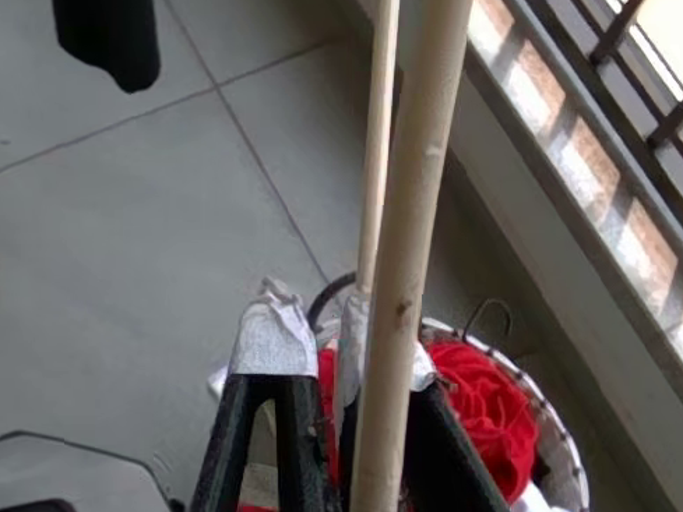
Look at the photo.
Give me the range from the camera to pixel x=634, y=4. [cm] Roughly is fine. 108
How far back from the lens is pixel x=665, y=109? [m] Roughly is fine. 1.15
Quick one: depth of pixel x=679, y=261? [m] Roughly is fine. 1.12
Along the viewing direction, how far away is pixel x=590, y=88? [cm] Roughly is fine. 117
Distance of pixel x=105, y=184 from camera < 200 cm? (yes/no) yes
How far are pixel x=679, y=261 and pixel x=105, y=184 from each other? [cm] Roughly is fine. 80
